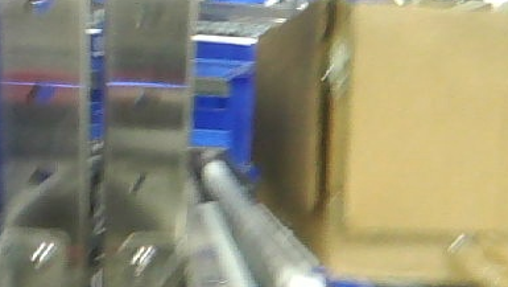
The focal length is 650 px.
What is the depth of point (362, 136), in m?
0.425
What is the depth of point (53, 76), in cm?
35.5
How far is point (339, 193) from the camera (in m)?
0.432
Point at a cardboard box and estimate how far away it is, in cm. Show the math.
Position in the image: (413, 127)
Opposite edges: (434, 281), (445, 11)
Apparent span = √((445 - 434)² + (281 - 11)²) = 270 px
Real span ≈ 17.6 cm
Distance from the camera = focal length · real span / apparent span = 650 · 17.6 / 270 = 42.4 cm
